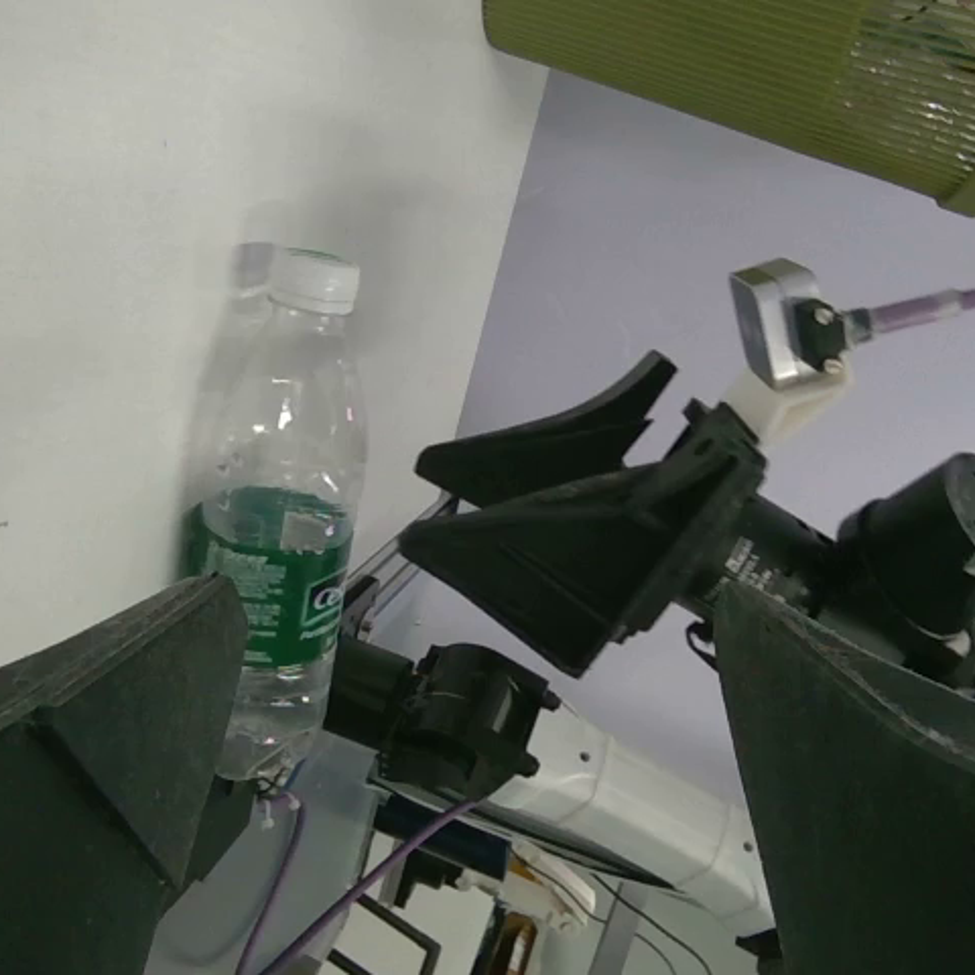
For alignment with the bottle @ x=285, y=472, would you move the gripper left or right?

left

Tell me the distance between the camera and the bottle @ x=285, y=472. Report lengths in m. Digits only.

0.350

